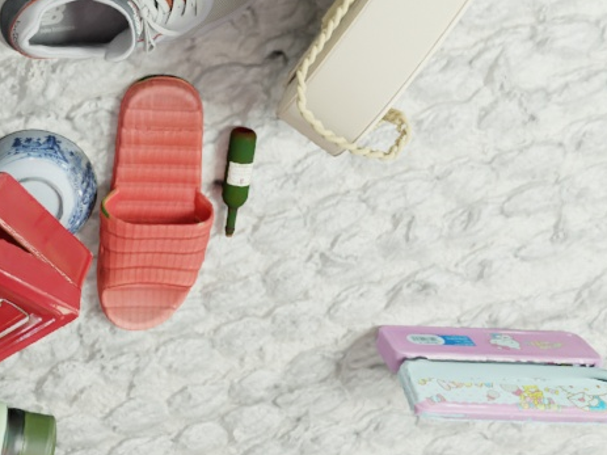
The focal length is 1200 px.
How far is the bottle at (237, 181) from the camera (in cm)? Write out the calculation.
Edges: (244, 127), (228, 235)
Physical span across the view ≈ 10.0 cm
Apparent span = sqrt((244 - 228)^2 + (235 - 127)^2) = 109 px
Depth = focal length * physical span / apparent span = 1200 * 10.0 / 109 = 110.1 cm
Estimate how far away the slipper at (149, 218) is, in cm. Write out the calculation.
Edges: (165, 74), (145, 330)
Physical span across the view ≈ 23.2 cm
Apparent span = sqrt((165 - 145)^2 + (330 - 74)^2) = 257 px
Depth = focal length * physical span / apparent span = 1200 * 23.2 / 257 = 108.3 cm
